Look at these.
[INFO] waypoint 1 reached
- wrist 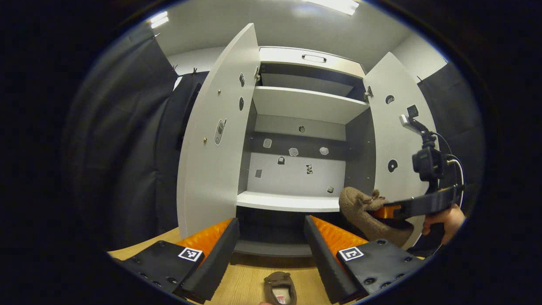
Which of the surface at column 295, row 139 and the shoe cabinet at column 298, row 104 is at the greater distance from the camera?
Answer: The surface at column 295, row 139 is more distant.
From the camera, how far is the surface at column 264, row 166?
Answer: The surface at column 264, row 166 sits about 71.2 cm away.
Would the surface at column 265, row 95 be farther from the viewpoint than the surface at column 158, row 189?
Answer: no
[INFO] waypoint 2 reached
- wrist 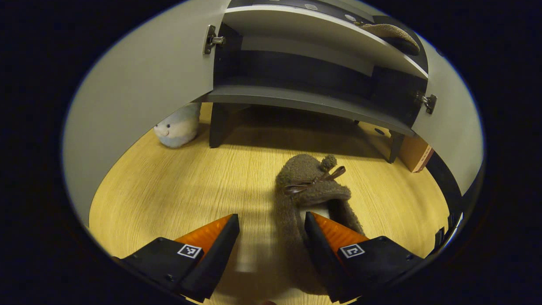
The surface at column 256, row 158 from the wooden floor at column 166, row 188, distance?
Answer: It's about 18.5 cm.
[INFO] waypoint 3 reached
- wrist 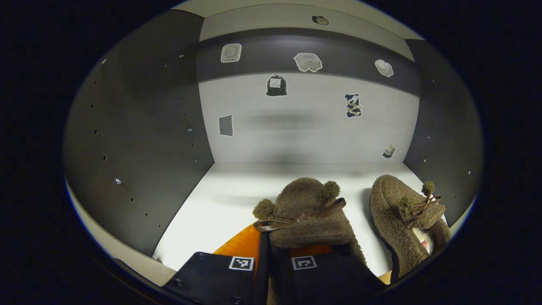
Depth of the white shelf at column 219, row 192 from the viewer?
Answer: About 21.6 cm from the camera.
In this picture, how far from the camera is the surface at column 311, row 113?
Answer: I'd say 23.3 cm.
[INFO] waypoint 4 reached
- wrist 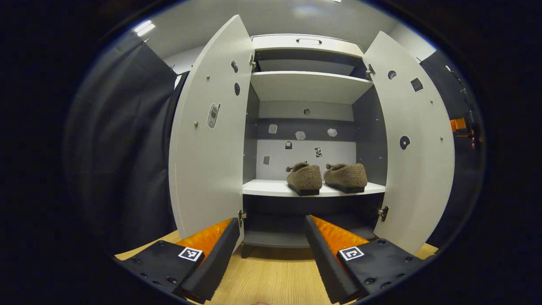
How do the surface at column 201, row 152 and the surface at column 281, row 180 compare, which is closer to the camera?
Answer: The surface at column 201, row 152, I think.
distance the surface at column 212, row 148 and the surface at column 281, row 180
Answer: Estimated: 42.8 cm.
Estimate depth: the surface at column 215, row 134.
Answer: Maybe 24.7 cm.
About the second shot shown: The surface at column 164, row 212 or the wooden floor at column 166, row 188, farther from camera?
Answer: Farther: the wooden floor at column 166, row 188
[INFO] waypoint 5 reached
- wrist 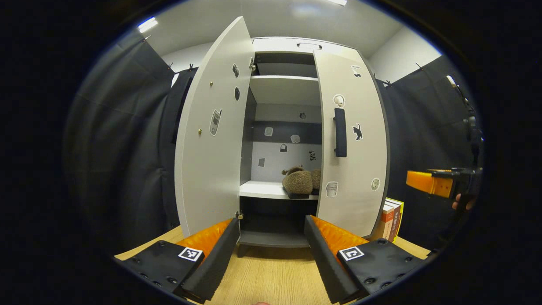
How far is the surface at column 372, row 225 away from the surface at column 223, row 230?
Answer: Close to 48.6 cm.
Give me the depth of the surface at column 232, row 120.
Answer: Approximately 34.9 cm.
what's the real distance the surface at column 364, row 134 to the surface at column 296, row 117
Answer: Best guess: 38.6 cm.
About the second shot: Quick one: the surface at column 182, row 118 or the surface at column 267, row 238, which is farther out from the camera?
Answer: The surface at column 182, row 118 lies farther out.
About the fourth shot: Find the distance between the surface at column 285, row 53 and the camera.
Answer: Close to 48.5 cm.
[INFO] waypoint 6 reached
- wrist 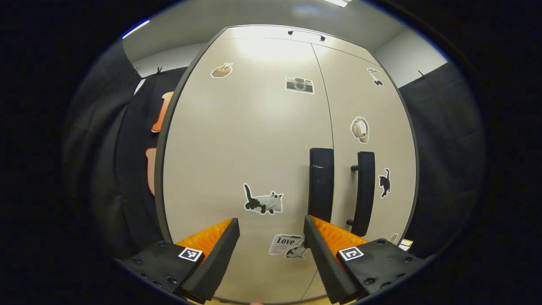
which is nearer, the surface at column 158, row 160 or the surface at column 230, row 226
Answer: It's the surface at column 230, row 226.
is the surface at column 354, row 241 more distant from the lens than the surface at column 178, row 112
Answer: no
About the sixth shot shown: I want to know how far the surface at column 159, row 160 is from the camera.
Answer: Roughly 17.2 cm from the viewpoint.
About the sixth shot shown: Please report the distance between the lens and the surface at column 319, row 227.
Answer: Estimated at 11.2 cm.
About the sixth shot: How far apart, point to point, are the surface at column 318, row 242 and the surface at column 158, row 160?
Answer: Around 24.3 cm.
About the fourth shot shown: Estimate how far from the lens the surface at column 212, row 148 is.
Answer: Looks like 24.2 cm.
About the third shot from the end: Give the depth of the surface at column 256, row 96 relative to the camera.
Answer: 59.6 cm from the camera.
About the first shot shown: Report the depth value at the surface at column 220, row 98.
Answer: 23.3 cm.
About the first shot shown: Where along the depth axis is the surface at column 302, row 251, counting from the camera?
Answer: The camera is 36.2 cm from the surface at column 302, row 251.
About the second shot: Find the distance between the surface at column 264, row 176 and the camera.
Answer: The depth is 24.3 cm.
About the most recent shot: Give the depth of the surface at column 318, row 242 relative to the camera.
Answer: Looks like 8.7 cm.
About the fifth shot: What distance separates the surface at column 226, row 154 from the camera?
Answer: Looks like 32.1 cm.
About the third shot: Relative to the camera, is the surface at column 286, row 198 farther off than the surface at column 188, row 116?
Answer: no
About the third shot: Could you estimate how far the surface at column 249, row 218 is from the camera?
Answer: The camera is 16.7 cm from the surface at column 249, row 218.
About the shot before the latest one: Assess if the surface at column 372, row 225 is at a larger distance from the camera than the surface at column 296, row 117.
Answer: no
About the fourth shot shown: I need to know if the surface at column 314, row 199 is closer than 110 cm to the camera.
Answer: yes
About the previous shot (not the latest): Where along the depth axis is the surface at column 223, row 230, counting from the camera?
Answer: The depth is 11.4 cm.
